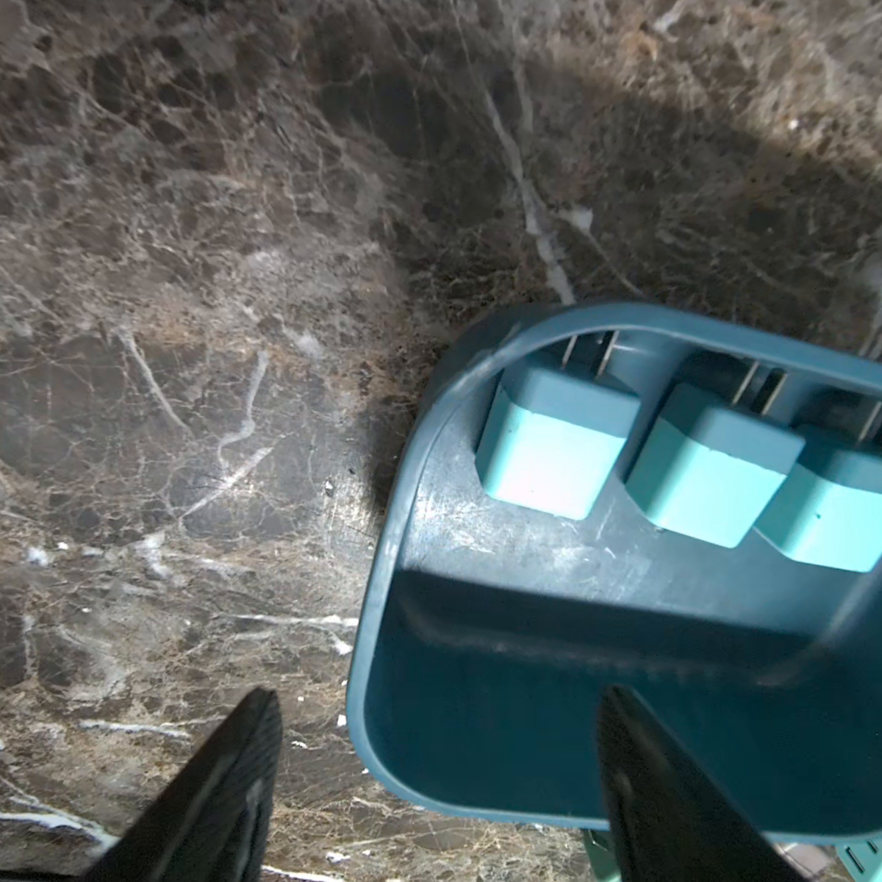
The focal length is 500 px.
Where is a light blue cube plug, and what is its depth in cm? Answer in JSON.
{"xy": [852, 491], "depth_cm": 16.8}
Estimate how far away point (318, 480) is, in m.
0.186
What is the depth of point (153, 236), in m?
0.152
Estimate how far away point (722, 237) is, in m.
0.166
